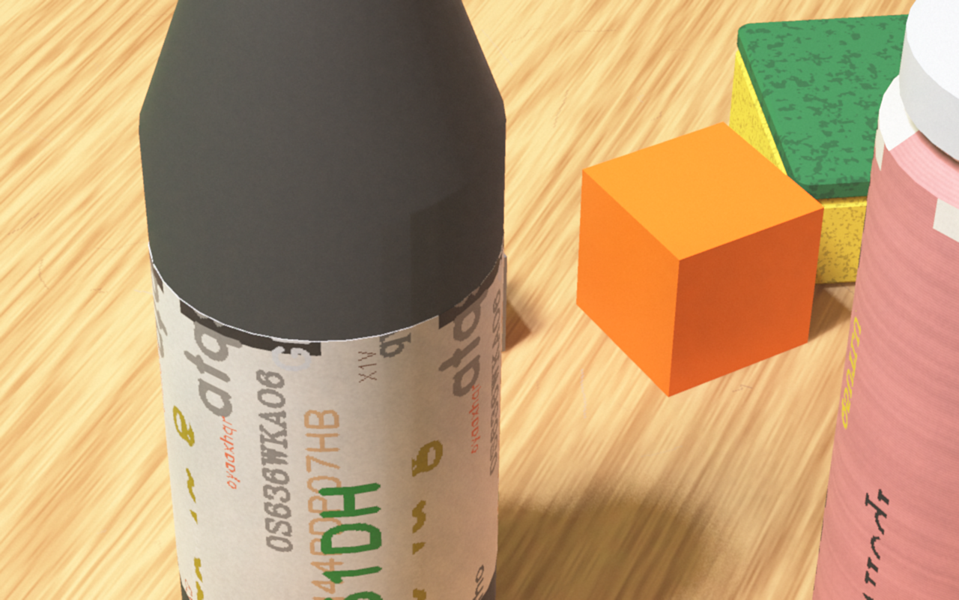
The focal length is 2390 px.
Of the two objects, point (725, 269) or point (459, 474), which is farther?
point (725, 269)

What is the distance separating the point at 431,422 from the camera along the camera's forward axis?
1.315ft

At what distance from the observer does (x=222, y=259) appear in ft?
1.237

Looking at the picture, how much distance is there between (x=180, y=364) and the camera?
15.77 inches

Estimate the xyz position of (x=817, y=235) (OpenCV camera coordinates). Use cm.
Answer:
(7.7, -1.5, 54.5)

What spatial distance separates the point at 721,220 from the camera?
536 millimetres

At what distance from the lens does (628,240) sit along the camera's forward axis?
0.542 m

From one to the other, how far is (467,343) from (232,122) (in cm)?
5.9

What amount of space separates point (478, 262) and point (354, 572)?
0.205ft

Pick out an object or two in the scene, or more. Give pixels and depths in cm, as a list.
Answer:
- block (697, 256): 52.7 cm

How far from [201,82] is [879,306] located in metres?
0.128

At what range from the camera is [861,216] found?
0.569 m

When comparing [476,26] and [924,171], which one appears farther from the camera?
[476,26]

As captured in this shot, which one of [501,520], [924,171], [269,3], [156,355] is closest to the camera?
[269,3]

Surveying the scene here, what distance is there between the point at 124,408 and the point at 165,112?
17.9cm

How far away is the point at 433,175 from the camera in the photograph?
372 mm

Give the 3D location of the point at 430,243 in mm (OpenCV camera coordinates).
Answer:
(-8, -9, 378)

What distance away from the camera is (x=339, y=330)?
0.381 m
